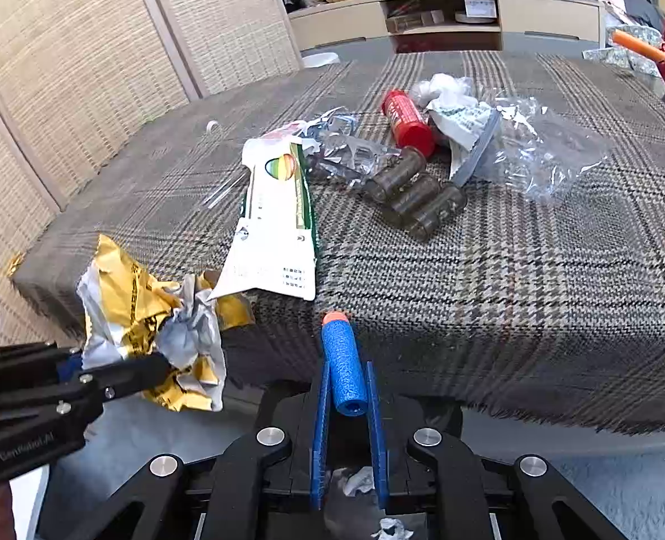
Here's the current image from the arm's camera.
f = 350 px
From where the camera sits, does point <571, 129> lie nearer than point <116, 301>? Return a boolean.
False
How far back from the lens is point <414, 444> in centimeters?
Approximately 7.1 centimetres
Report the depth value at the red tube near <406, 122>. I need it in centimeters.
Approximately 23.9 centimetres
